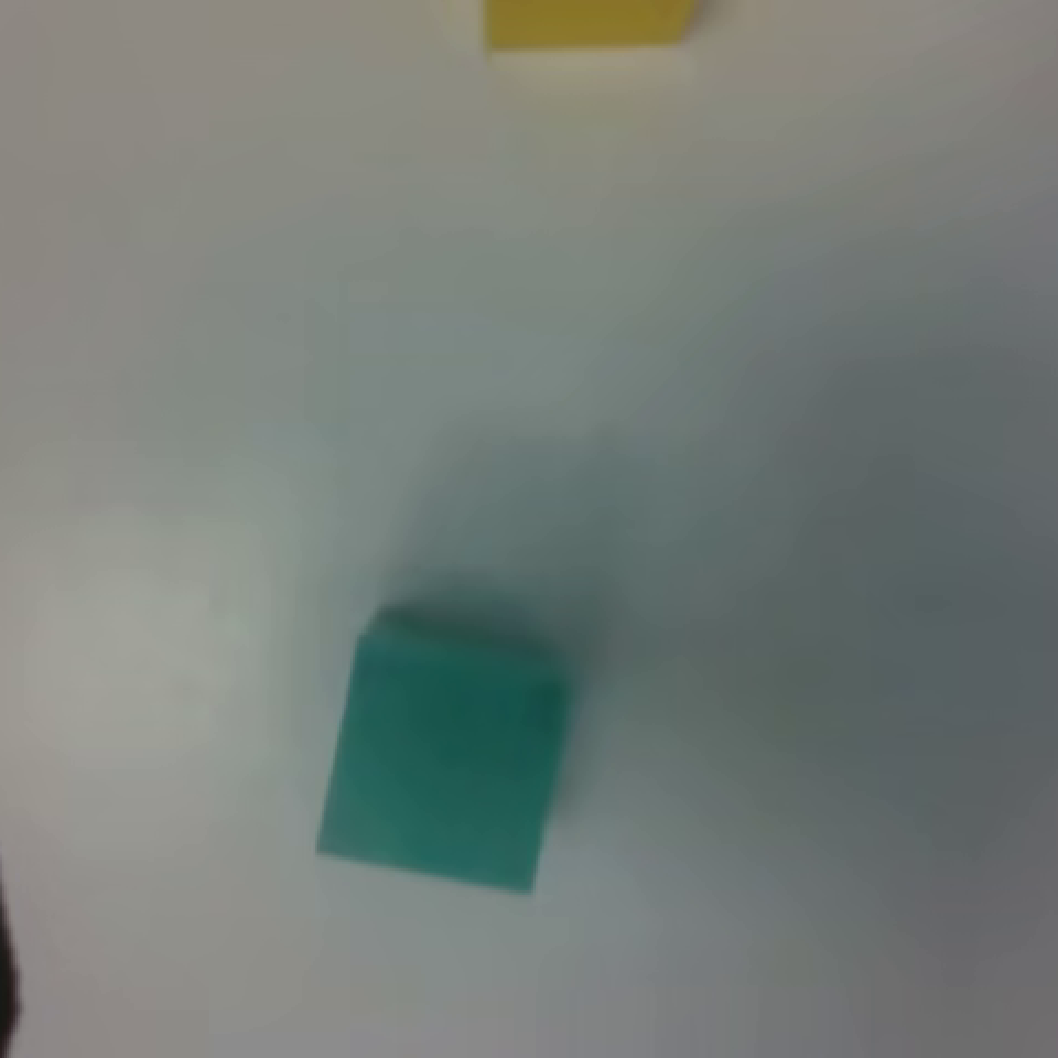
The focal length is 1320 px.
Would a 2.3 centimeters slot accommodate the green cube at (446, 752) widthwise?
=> no
